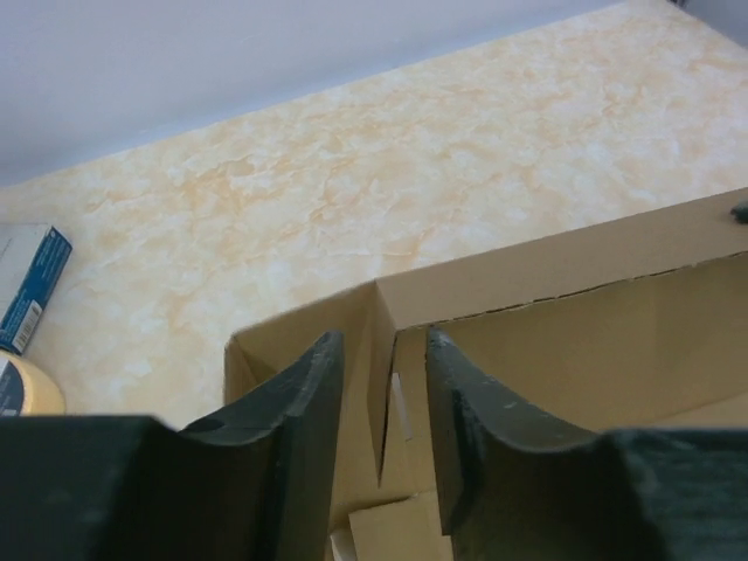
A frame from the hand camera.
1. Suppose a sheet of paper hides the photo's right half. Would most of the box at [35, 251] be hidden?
no
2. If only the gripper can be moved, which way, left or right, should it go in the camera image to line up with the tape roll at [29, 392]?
left
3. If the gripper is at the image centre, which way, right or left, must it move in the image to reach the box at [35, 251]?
left
